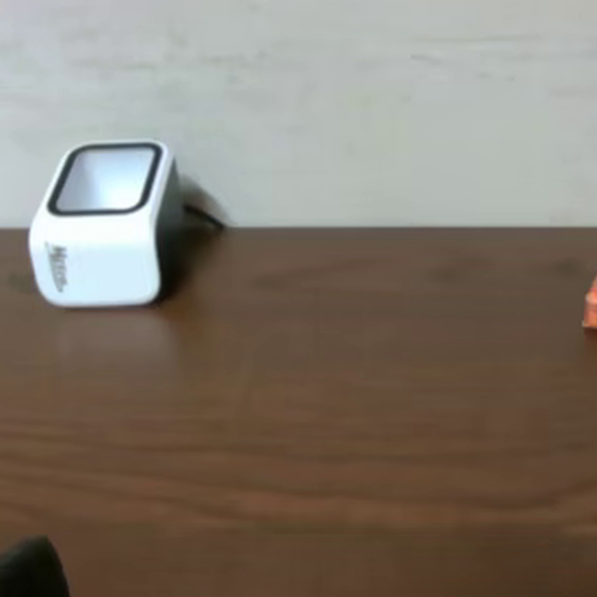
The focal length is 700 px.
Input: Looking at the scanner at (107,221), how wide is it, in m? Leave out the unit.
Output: 0.134
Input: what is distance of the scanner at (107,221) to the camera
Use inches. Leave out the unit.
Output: 19.1
